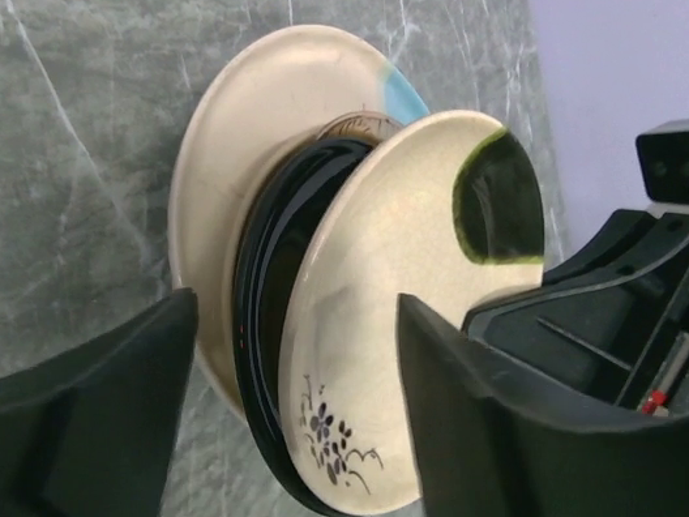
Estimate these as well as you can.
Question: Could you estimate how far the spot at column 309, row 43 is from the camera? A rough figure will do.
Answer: 235mm

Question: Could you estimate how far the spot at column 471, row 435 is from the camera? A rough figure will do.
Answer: 90mm

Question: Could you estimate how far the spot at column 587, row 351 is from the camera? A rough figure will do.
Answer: 241mm

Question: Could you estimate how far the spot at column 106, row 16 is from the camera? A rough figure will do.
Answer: 215mm

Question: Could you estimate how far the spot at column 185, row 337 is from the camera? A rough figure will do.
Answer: 145mm

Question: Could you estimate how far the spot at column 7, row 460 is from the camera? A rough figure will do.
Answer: 62mm

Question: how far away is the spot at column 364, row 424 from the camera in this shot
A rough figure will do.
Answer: 193mm

